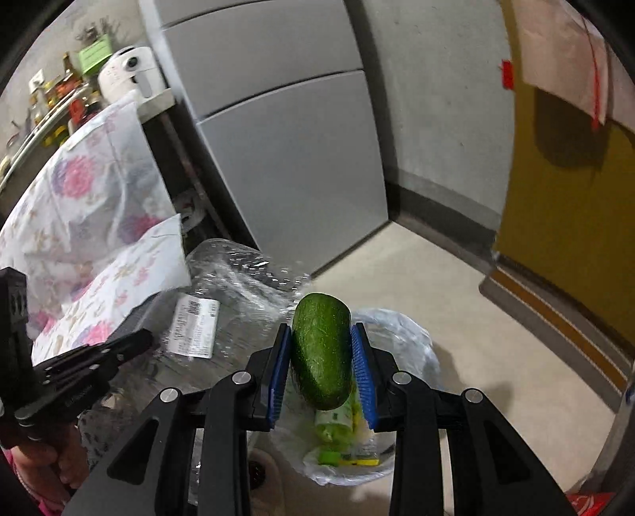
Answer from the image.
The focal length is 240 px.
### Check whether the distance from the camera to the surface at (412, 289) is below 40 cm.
No

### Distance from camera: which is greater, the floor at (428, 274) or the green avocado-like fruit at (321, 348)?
The floor

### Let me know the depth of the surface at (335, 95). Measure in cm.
54.2 cm

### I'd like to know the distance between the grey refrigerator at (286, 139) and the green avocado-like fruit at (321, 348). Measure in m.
0.574 m

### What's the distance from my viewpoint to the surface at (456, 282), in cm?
69.0 cm

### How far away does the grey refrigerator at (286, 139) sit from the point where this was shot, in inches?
21.4 in

